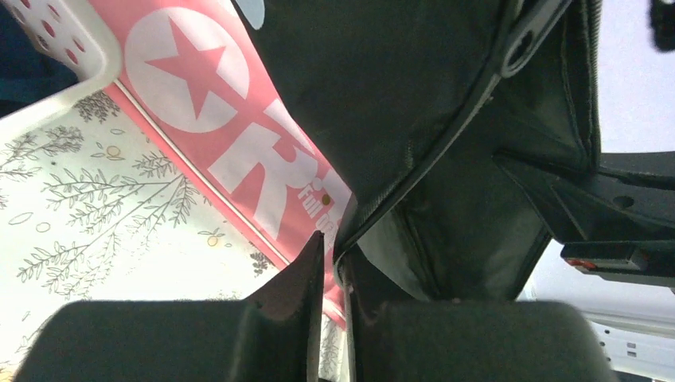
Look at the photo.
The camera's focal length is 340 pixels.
From the fingertips, the distance to the pink bag at (207, 119) comes to 6.8 inches.
